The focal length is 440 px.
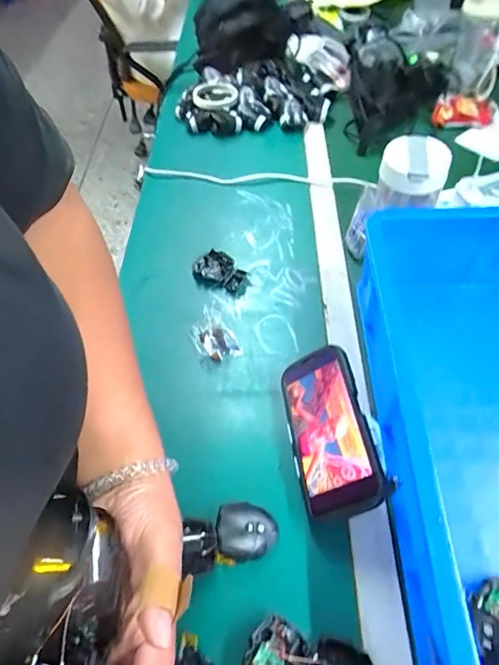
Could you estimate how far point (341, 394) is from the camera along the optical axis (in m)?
0.456

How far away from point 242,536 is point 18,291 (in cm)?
33.0

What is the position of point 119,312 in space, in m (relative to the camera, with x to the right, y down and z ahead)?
(-0.089, -0.014, 0.299)

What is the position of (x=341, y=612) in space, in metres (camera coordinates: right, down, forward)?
(0.087, 0.262, 0.411)

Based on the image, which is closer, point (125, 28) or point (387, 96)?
point (387, 96)

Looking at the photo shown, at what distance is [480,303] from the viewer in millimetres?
588

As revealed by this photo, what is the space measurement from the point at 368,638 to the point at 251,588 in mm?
113

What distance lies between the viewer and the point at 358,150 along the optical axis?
2.800 ft

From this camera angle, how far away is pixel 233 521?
422mm

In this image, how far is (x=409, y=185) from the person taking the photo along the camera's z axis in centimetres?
54.3

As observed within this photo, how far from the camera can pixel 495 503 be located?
1.426 feet

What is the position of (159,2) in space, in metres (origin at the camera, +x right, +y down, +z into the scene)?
(-0.278, -1.016, 1.350)

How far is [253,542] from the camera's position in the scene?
16.43 inches

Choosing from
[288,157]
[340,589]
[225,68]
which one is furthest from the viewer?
[225,68]

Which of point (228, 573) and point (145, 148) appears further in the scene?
point (145, 148)

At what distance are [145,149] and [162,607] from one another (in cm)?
222.6

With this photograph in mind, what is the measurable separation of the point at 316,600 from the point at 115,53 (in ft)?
5.935

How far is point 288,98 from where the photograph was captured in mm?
883

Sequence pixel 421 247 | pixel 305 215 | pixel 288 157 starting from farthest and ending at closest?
pixel 288 157
pixel 305 215
pixel 421 247

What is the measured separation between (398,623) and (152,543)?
0.942 ft

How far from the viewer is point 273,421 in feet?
1.645

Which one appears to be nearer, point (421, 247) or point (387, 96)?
point (421, 247)

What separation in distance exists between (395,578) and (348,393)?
17.7 cm
